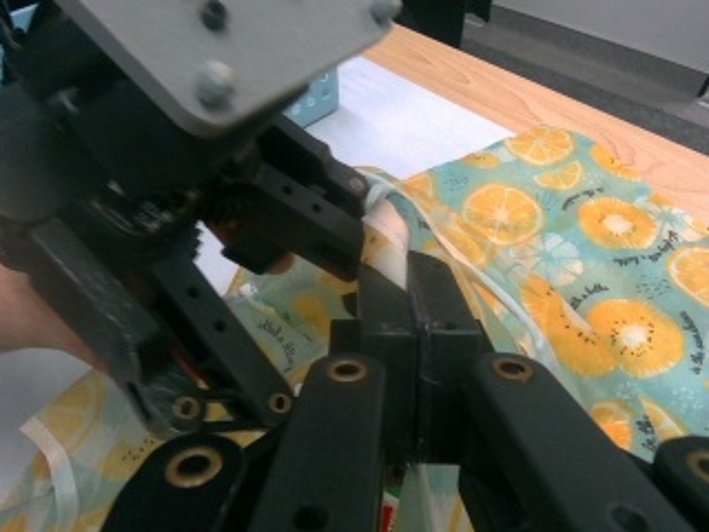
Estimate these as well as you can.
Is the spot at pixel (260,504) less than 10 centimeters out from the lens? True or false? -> true
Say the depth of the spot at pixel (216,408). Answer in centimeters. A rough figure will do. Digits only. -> 9
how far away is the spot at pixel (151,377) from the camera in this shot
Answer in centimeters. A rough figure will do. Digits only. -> 8
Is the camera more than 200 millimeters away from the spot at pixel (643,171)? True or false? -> true
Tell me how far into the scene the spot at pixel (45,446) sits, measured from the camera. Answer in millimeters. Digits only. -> 199
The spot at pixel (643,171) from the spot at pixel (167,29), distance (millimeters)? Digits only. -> 386
